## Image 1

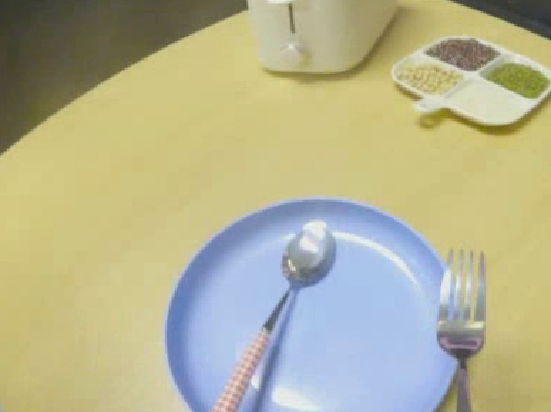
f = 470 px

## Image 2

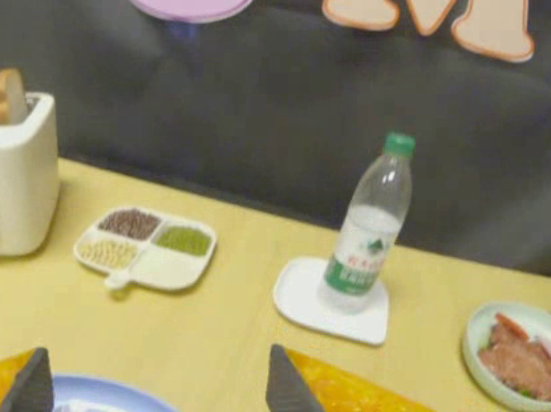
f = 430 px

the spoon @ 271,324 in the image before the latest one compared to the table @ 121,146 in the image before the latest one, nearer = the spoon
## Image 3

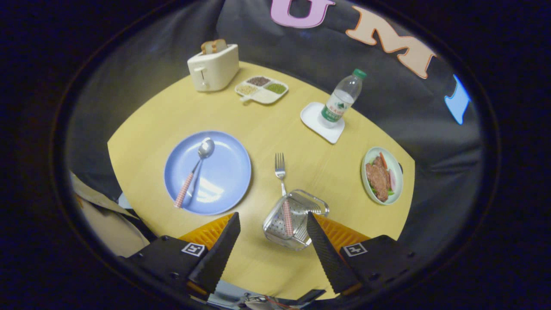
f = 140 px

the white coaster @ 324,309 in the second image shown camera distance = 50.8 cm
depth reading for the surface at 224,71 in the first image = 60.1 cm
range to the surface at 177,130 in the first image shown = 53.3 cm
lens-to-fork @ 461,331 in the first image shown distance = 18.8 cm
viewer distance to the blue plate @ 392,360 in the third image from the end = 29.4 cm
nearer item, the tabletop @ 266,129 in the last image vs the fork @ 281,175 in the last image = the fork
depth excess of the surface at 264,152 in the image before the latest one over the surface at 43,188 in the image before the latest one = 24.2 cm
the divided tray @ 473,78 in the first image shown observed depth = 48.1 cm
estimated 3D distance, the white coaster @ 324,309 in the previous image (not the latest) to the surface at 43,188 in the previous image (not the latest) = 39.0 cm
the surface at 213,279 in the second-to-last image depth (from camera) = 52.2 cm
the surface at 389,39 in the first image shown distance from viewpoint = 59.6 cm
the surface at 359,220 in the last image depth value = 29.9 cm
